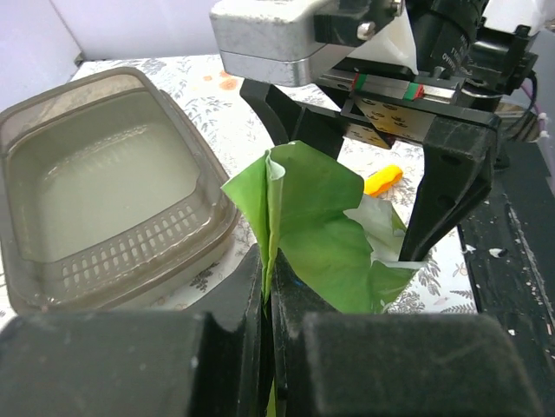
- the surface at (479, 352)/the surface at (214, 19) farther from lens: the surface at (214, 19)
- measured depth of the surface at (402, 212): 0.434m
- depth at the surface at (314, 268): 0.163m
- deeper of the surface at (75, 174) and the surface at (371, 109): the surface at (75, 174)
